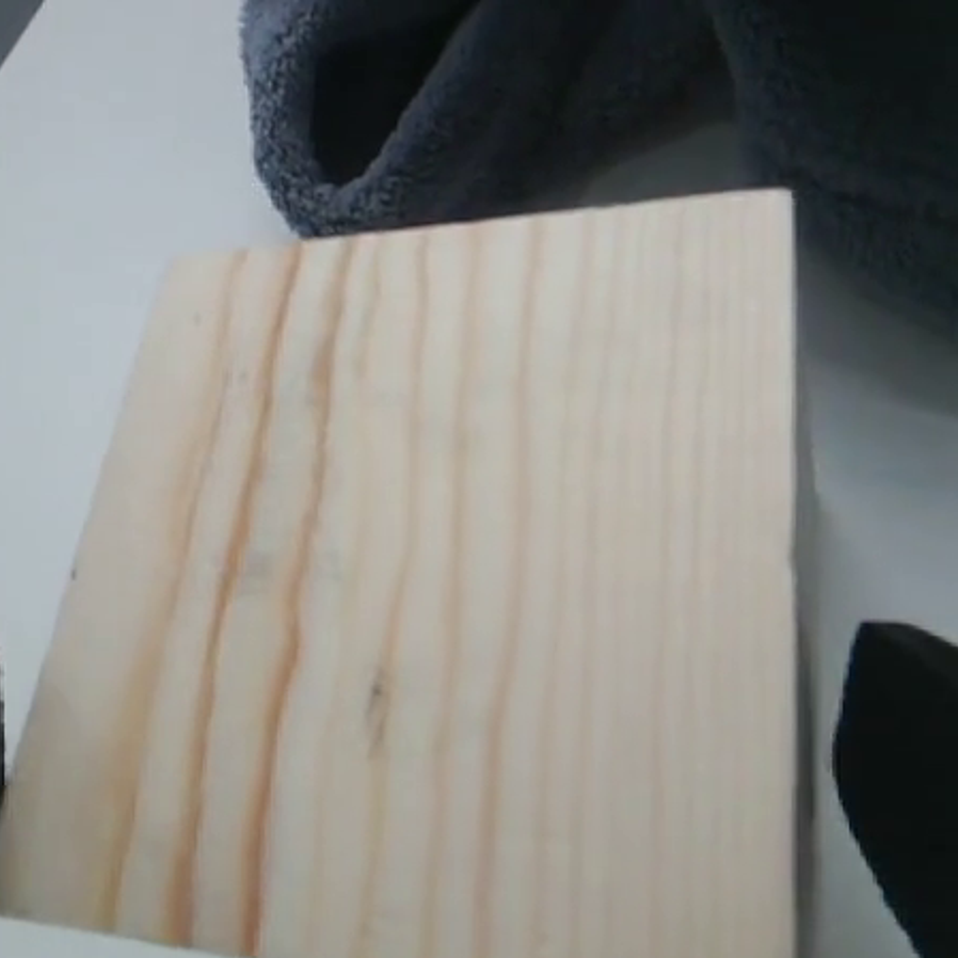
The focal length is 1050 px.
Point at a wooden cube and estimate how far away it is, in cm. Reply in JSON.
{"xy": [419, 694], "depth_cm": 9.8}
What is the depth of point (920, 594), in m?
0.166
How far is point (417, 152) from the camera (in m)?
0.205
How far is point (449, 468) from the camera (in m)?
0.108
